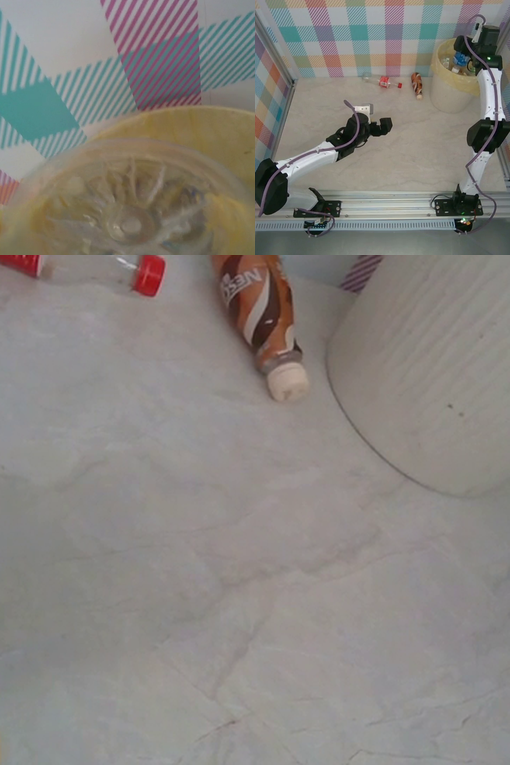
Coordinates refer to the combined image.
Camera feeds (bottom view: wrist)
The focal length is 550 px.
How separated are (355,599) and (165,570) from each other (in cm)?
13.8

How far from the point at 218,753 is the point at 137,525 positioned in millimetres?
136

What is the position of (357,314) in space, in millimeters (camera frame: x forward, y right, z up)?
(480, 89, 170)

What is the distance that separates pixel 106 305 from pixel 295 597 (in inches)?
10.33

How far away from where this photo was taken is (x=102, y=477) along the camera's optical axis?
0.34 meters

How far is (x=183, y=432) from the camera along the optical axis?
390mm

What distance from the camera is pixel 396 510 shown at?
45.4cm

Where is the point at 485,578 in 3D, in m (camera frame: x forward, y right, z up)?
(0.460, 0.195, -0.058)

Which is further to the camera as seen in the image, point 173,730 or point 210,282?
point 210,282

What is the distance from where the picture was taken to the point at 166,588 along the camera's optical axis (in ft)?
1.04

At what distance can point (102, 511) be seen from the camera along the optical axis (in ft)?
1.07

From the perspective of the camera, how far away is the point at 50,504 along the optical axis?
31.3cm

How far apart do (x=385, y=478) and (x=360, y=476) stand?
0.03 m

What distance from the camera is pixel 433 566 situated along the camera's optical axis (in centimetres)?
43.7

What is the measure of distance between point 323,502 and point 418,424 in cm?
10.6

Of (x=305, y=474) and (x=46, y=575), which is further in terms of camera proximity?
(x=305, y=474)

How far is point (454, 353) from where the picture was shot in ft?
1.30

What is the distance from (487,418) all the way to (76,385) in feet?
0.98

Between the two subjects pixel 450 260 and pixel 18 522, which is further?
pixel 450 260

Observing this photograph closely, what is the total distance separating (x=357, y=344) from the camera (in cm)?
47.1

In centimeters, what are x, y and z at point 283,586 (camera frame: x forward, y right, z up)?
(35.8, 1.8, -4.9)

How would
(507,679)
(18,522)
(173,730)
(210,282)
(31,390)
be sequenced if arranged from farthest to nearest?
(210,282) → (507,679) → (31,390) → (18,522) → (173,730)

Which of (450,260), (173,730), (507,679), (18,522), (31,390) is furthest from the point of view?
(507,679)
